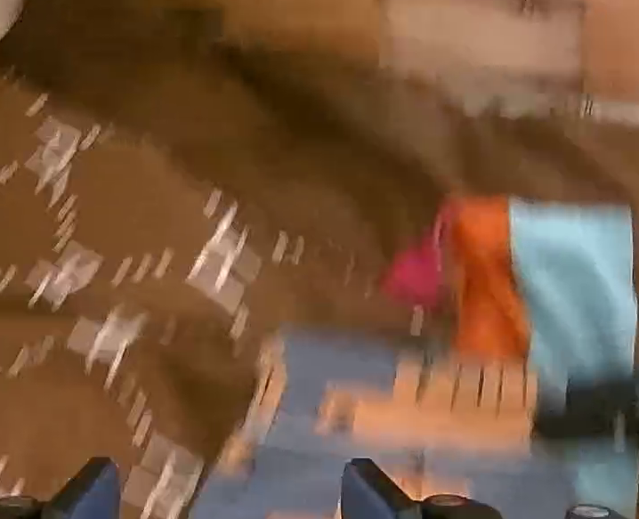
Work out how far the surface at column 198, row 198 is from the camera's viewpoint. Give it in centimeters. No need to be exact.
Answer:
Close to 22 cm.
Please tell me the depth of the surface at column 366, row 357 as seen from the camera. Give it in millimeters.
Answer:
217 mm from the camera.
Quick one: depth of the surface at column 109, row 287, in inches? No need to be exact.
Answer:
About 8 in.
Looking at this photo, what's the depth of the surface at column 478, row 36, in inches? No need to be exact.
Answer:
16 in.
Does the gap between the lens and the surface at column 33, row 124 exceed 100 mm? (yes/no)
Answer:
Yes
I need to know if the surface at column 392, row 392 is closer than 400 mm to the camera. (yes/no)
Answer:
Yes
